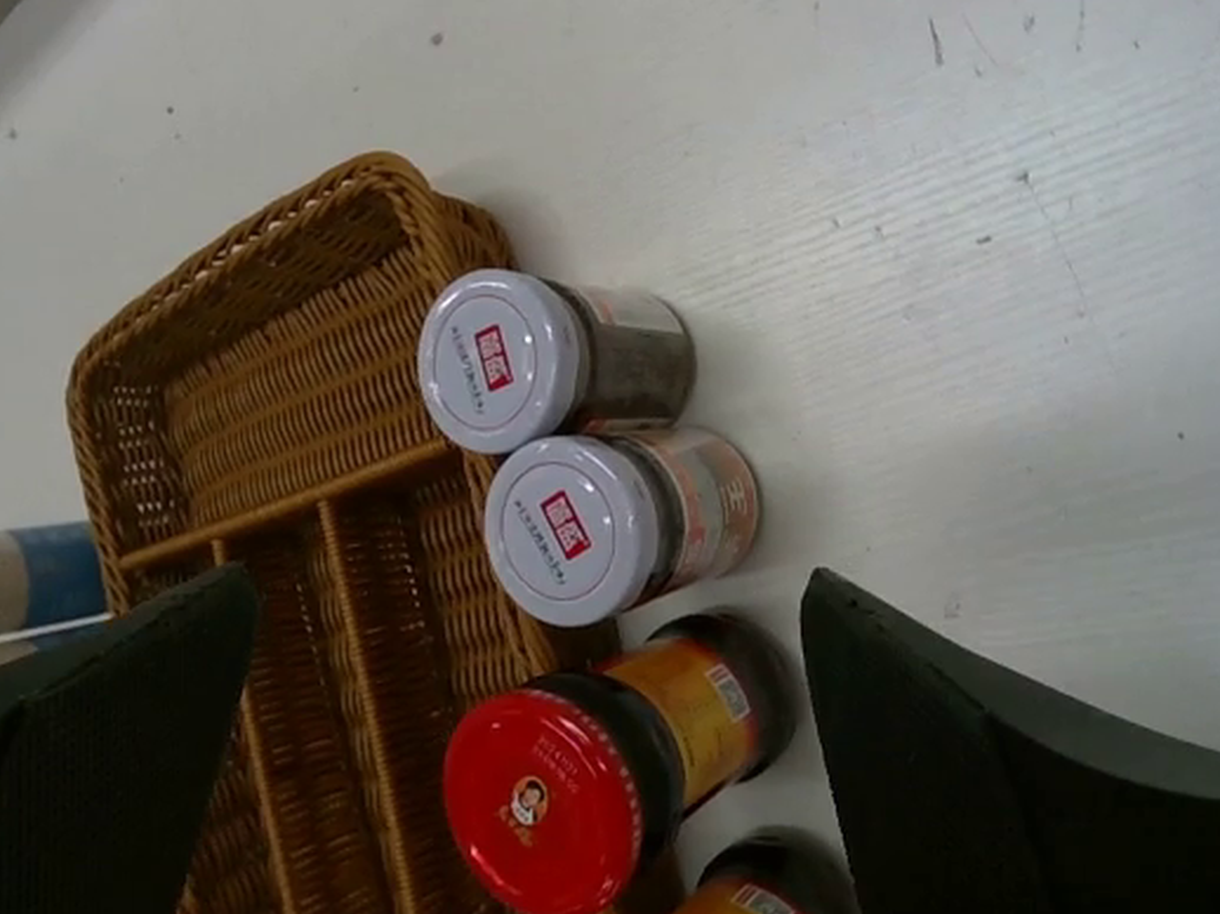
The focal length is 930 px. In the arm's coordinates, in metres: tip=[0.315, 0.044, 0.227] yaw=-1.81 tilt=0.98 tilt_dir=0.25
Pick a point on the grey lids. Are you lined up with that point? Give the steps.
Grey lids: at (571, 528)
Spot straight below the gripper: (899, 501)
Gap right in the image: about -0.075 m
Gap up in the image: about -0.007 m
Image right, in the arm's axes = (cos(yaw), sin(yaw)) = (cos(-1.81), sin(-1.81)) = (-0.237, -0.972)
Image up, in the arm's axes = (-sin(yaw), cos(yaw)) = (0.972, -0.237)
Move = gap right * image right + gap up * image up = -0.075 * (-0.237, -0.972) + (-0.007) * (0.972, -0.237) = (0.011, 0.075) m
New position = tip + move = (0.315, 0.044) + (0.011, 0.075) = (0.326, 0.119) m
Length of the move = sqrt(0.011^2 + 0.075^2) = 0.076 m
Lined up (within 0.02 m)? 0.076 >= 0.02, so no
